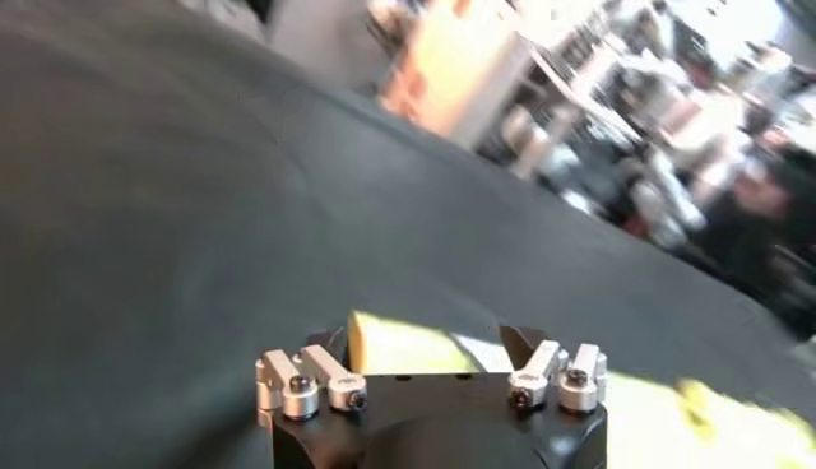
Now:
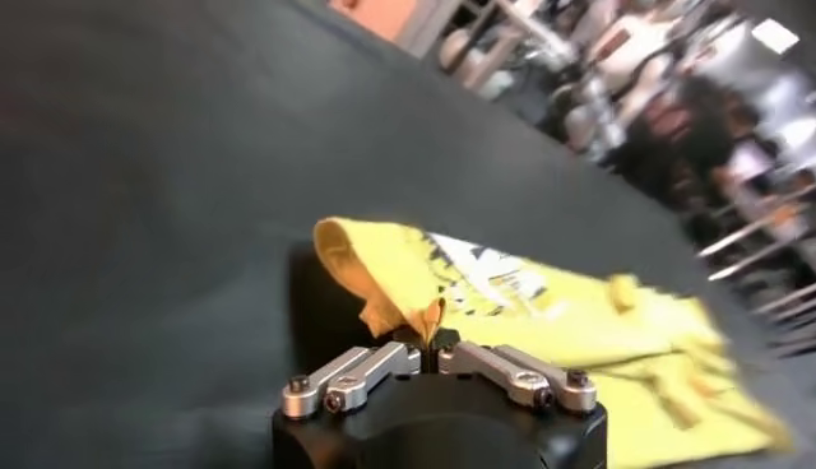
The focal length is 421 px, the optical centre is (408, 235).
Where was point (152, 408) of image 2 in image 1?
out of view
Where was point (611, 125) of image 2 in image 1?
[686, 204]
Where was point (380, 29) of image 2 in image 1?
[440, 113]
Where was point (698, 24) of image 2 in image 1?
[781, 97]
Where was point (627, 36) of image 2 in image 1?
[701, 112]
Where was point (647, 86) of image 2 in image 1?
[726, 161]
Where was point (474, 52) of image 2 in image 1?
[537, 129]
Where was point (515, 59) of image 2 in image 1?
[579, 137]
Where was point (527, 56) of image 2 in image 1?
[593, 133]
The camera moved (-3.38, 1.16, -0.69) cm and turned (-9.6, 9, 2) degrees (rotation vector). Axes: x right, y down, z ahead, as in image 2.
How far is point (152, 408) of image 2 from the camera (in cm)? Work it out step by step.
Same point in image 1: out of view, so can't triangulate
Estimated depth ≈ 16.4 cm
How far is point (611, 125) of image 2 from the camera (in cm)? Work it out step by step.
Same point in image 1: (686, 204)
Lens distortion: small
Without the rotation = (686, 204) rotated by (9.6, -9, -2) degrees = (603, 129)
Parallax in x = 603 - 611 = -8 px, too small to triangulate
Estimated depth ≈ 190.9 cm
